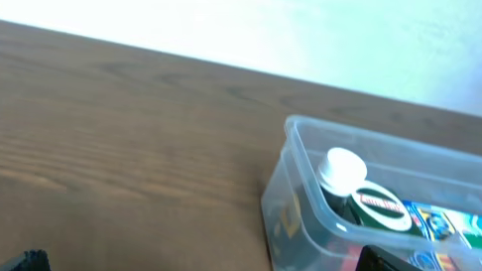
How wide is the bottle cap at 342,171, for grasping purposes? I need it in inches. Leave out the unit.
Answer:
1.2
